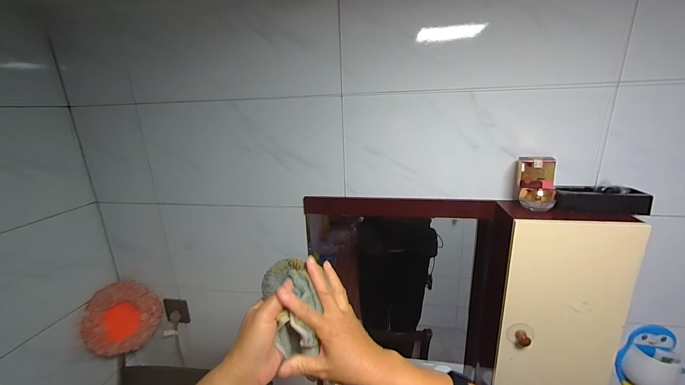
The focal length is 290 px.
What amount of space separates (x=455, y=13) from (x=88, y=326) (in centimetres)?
144.9

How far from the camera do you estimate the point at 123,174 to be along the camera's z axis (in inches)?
41.34

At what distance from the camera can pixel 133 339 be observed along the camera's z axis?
41.23 inches

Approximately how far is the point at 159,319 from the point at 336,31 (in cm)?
116.7

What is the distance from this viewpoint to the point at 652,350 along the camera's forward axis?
2.444 feet

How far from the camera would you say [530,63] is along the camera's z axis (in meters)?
0.657

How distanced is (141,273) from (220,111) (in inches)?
31.74

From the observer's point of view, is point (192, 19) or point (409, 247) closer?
point (192, 19)

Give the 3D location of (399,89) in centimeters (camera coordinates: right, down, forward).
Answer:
(14.2, -25.6, 73.1)

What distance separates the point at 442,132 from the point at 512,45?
0.233 metres

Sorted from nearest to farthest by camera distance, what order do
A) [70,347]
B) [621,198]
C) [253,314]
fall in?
[253,314]
[621,198]
[70,347]

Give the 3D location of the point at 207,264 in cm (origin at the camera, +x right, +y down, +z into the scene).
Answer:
(-52.0, 27.8, 112.4)

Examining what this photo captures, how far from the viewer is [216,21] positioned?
0.700 m

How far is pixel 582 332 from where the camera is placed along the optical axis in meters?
0.645

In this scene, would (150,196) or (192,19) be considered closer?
(192,19)

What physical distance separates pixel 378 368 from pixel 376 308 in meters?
1.370

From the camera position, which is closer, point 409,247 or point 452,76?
point 452,76

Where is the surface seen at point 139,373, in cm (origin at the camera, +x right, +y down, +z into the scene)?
(-77.7, 69.6, 112.1)

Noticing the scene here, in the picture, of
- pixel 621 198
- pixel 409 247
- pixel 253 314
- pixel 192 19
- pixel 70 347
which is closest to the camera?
pixel 253 314

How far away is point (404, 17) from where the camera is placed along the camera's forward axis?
0.655 metres

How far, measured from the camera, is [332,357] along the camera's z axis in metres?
0.345

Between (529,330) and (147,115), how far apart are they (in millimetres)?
1157

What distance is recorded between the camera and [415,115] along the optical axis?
74.0cm
